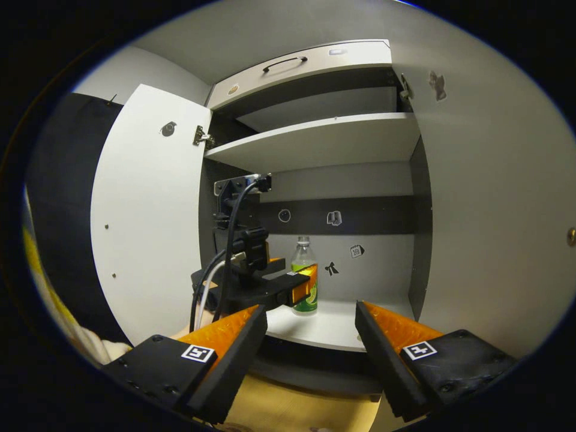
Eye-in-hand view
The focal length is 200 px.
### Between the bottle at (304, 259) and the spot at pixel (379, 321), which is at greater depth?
Looks like the bottle at (304, 259).

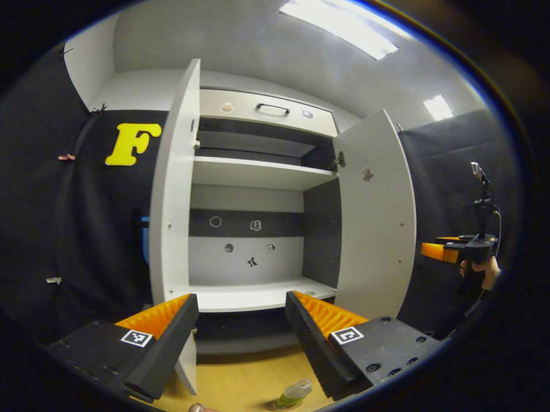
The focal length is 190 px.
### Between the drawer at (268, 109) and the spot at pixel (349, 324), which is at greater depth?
Looks like the drawer at (268, 109).

